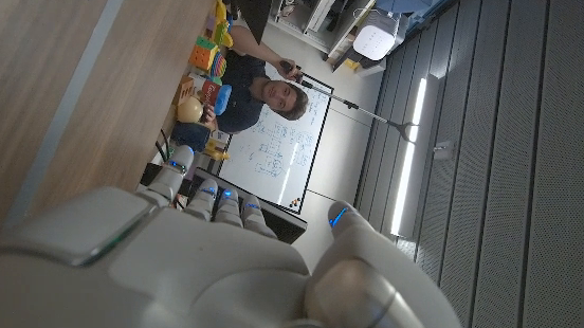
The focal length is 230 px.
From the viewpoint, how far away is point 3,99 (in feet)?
0.427

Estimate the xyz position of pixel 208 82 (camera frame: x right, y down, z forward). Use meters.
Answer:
(-0.250, -0.226, 0.690)

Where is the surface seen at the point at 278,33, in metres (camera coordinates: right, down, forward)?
(-0.122, -1.055, 2.060)

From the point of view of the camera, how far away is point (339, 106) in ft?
7.592

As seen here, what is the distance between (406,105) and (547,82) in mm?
849

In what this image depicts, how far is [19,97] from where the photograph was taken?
0.458 feet

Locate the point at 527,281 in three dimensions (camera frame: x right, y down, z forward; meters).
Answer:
(1.005, 0.468, 1.061)

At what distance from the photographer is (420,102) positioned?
1.764 metres

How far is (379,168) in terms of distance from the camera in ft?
6.969

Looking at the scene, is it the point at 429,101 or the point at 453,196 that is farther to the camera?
the point at 429,101

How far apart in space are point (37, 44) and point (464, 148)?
1.800 meters

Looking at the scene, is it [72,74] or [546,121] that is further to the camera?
[546,121]

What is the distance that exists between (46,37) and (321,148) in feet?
7.012

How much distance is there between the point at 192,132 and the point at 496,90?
165.7 cm

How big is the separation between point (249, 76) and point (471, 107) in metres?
1.369

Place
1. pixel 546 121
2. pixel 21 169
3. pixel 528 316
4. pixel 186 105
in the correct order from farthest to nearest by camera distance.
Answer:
pixel 546 121, pixel 528 316, pixel 186 105, pixel 21 169

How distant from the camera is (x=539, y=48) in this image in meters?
1.281

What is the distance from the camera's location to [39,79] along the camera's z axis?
15.0cm

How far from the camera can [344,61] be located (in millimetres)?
2106

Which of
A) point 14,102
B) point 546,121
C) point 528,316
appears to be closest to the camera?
point 14,102

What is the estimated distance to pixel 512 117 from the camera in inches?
51.06

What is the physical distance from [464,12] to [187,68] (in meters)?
2.013

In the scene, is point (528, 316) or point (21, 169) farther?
point (528, 316)
